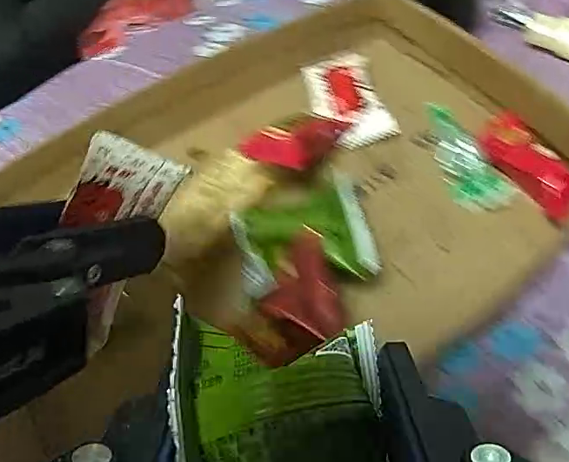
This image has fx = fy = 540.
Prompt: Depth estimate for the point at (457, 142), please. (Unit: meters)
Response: 0.250

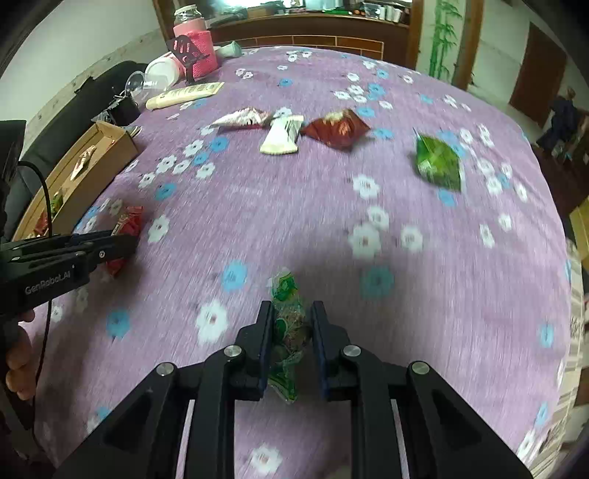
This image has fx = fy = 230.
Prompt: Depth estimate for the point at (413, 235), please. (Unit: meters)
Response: 0.143

